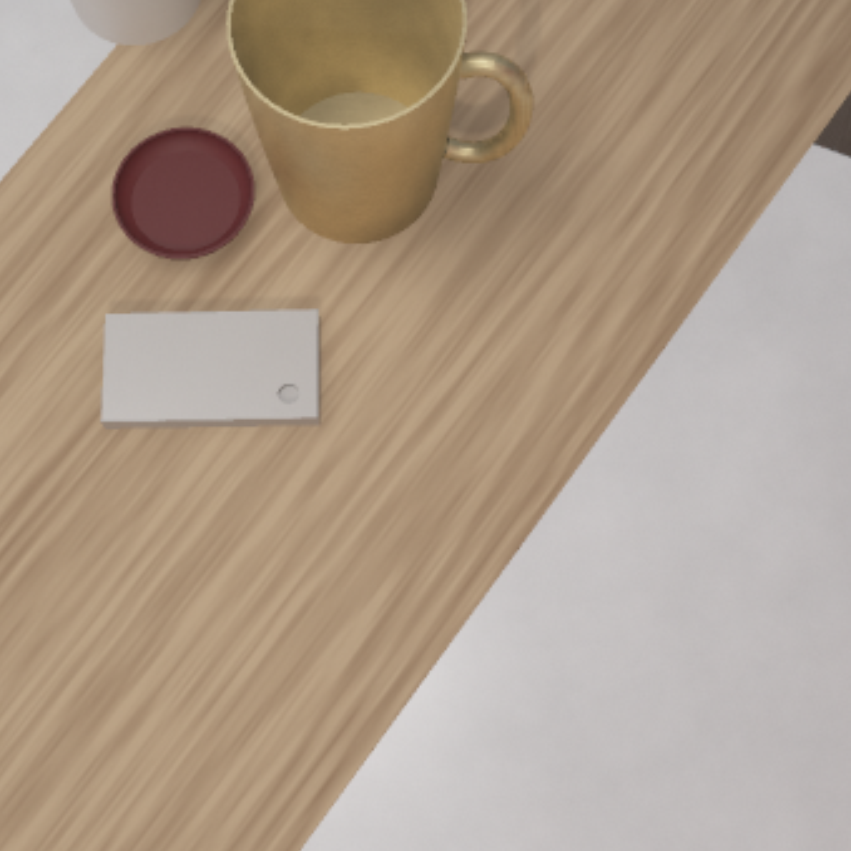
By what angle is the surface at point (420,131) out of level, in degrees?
86 degrees
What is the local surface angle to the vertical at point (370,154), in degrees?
4 degrees
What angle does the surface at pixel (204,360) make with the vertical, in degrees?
90 degrees
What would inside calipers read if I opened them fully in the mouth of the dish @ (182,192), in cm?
6 centimeters
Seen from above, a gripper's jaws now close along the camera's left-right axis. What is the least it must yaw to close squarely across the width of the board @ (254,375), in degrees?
88 degrees
